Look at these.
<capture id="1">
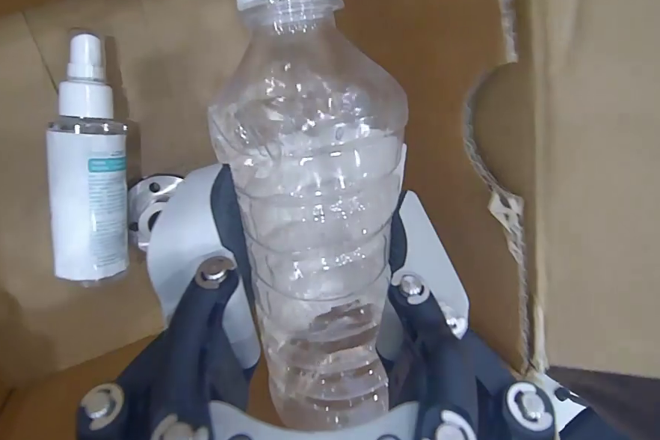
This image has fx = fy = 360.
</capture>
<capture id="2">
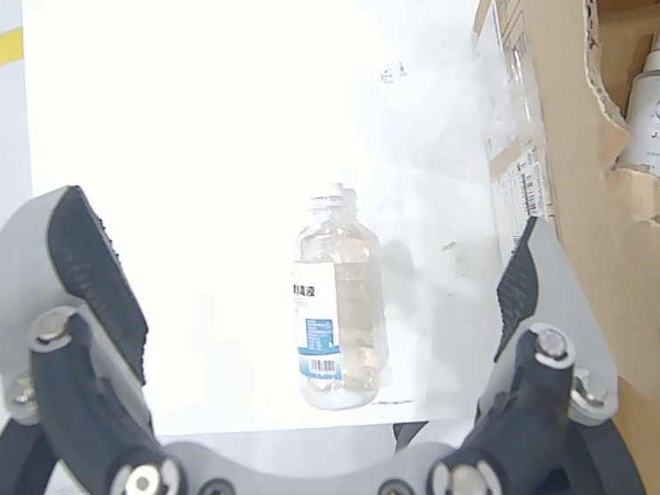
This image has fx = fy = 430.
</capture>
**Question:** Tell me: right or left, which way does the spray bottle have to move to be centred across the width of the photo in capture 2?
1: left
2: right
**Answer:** 1: left

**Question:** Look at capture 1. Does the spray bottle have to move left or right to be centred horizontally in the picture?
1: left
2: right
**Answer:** 2: right

